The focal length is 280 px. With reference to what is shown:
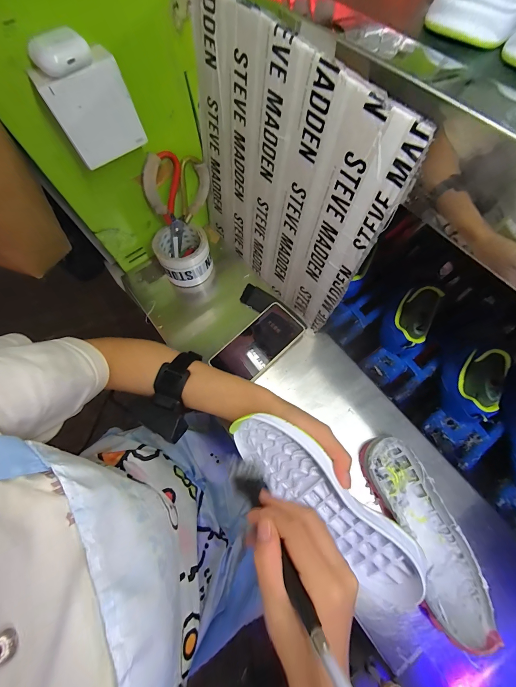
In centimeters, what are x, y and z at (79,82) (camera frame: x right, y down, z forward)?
(-18.7, -27.4, 29.2)

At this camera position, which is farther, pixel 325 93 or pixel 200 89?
pixel 200 89

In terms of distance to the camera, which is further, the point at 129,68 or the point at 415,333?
the point at 415,333

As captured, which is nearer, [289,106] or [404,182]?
[404,182]

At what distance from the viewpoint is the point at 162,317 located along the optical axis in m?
0.749

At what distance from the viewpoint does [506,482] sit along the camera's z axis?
0.440 metres

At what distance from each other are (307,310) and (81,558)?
41.2 centimetres

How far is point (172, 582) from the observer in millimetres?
268

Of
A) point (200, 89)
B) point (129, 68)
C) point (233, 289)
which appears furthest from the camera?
point (233, 289)

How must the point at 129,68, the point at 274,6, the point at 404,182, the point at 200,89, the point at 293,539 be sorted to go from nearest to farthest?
1. the point at 293,539
2. the point at 404,182
3. the point at 274,6
4. the point at 129,68
5. the point at 200,89

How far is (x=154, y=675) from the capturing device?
202 mm

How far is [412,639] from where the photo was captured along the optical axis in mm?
348

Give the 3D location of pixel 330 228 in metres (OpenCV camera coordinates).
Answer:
(0.089, -0.140, 0.339)

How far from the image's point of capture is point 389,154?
24.1 cm

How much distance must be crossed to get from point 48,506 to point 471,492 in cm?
51.7

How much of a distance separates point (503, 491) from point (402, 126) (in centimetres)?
52.9

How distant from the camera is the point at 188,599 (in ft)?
1.133

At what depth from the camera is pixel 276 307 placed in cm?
50.6

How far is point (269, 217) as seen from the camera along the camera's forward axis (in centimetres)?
42.5

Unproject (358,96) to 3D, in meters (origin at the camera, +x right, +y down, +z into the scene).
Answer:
(0.085, -0.209, 0.235)

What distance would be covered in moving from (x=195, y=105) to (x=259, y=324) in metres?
0.342

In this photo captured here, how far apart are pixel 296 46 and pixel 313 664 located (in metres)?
0.499

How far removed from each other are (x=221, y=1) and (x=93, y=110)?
0.177 m
